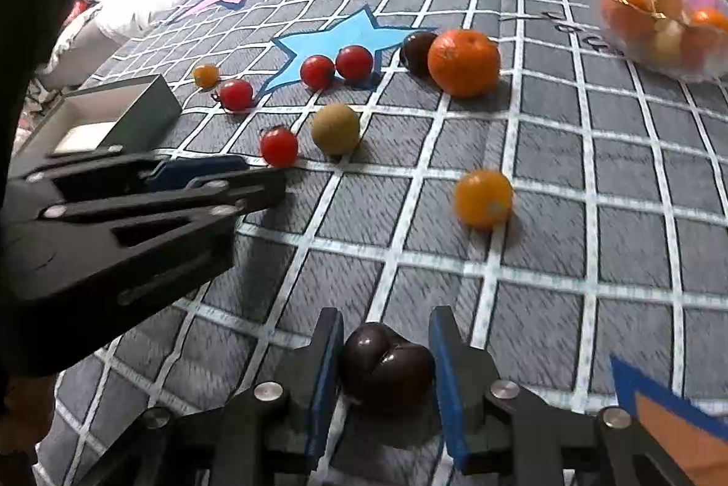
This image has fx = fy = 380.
Quick check: is the tan round fruit at 336,124 more than 0.4in wide? Answer yes or no.
yes
Seen from the wrist camera, is moving the small orange fruit at 483,194 toward the red tomato at 277,146 a move to the right or to the left?
left
To place the small orange fruit at 483,194 at the tan round fruit at 336,124, which direction across the image would it travel, left or right?
left
In the image, to move the dark fruit at 387,372 to the tan round fruit at 336,124, is the direction down or up?
up
Moving the red tomato at 277,146 toward the dark fruit at 387,372: is that a move to the left or to the right in this view?
right
To get to the dark fruit at 387,372, which way along the depth axis does the tan round fruit at 336,124 move, closer to the camera or farther from it?
closer
Which way does the dark fruit at 387,372 need to move relative to the camera to reach the red tomato at 277,146, farther or closer?
farther
